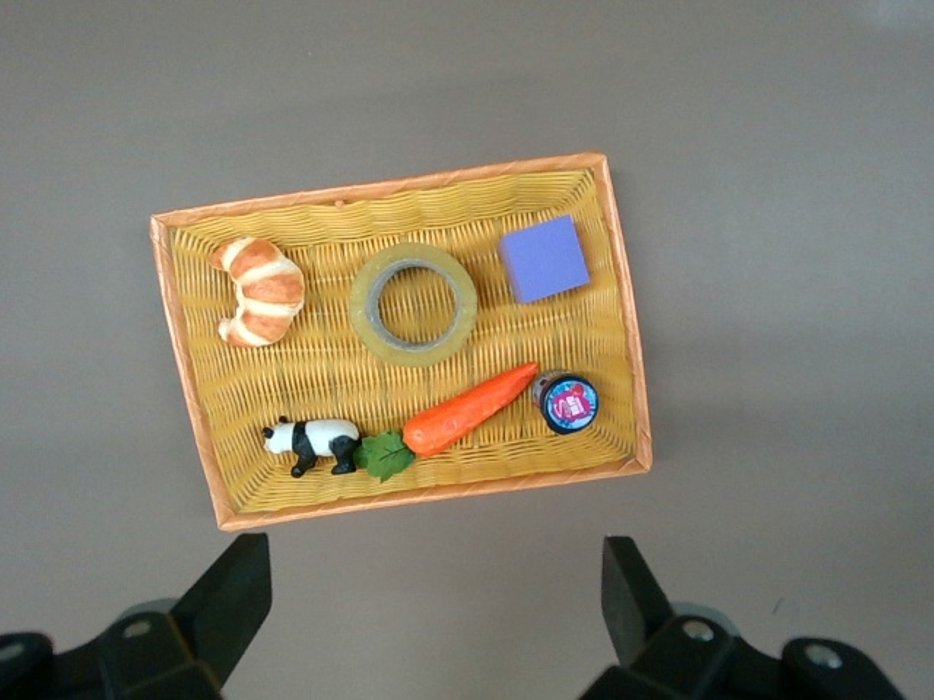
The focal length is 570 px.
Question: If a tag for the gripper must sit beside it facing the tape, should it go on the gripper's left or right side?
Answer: left

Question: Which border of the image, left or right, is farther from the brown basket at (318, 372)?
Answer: right

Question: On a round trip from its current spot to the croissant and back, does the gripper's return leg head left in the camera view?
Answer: no

